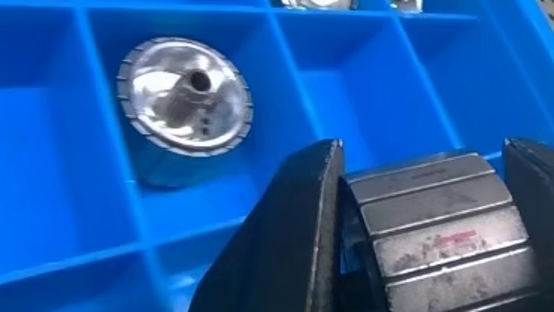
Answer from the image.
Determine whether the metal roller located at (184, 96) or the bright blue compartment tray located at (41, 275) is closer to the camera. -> the bright blue compartment tray
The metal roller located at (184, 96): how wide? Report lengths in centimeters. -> approximately 3.2cm
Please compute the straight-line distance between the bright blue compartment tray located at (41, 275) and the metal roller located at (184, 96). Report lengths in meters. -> approximately 0.053m
